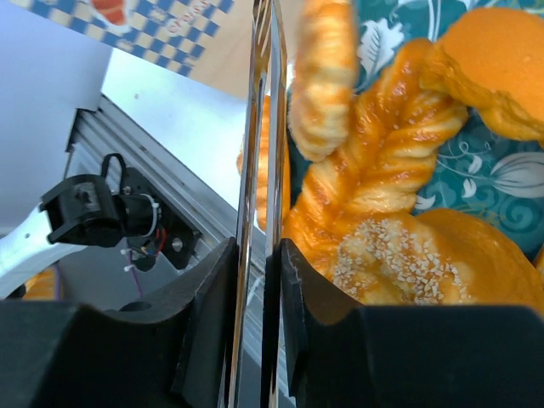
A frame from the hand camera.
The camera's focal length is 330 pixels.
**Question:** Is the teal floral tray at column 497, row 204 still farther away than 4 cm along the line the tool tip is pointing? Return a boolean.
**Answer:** true

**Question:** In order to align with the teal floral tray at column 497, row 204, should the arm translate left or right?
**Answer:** right

